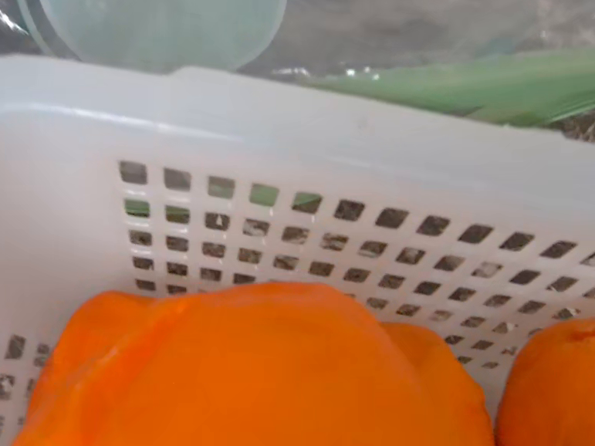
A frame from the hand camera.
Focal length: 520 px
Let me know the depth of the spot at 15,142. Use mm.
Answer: 111 mm
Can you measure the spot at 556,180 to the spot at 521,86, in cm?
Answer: 3.2 cm
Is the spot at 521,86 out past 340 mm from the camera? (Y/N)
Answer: N
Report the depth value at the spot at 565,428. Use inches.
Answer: 5.0 in
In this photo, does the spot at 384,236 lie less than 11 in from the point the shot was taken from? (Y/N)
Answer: Y
